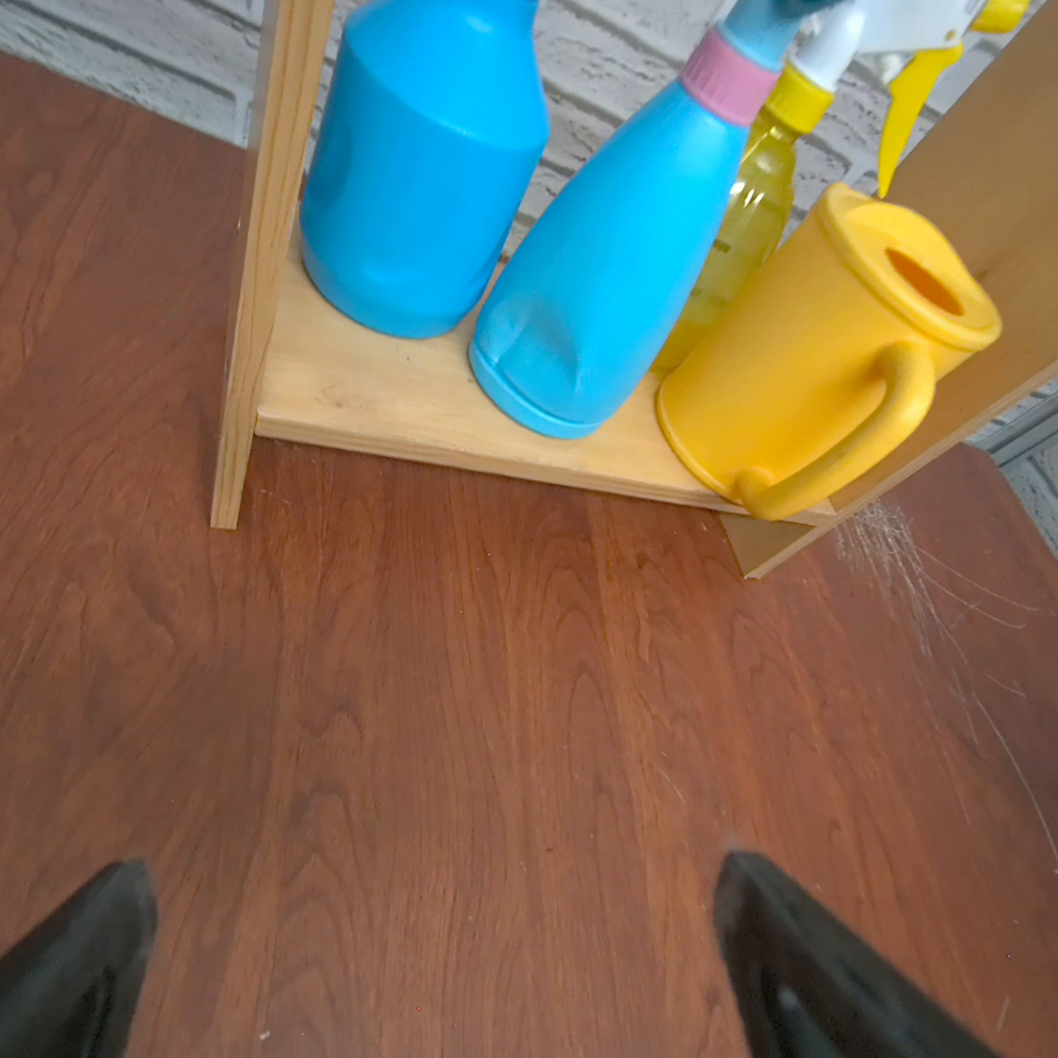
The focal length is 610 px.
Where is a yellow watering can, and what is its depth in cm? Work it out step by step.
Pixel: (791, 401)
Endpoints: (743, 288), (909, 433)
Size in the image = sqrt((909 - 743)^2 + (433 - 288)^2) = 220 px
Real size ≈ 9.8 cm
Distance = focal length * real size / size in the image = 610 * 9.8 / 220 = 27.2 cm
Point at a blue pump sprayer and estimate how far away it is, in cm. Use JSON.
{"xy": [593, 285], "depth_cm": 24.6}
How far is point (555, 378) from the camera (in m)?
0.275
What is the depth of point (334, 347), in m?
0.275
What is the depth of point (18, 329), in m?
0.313
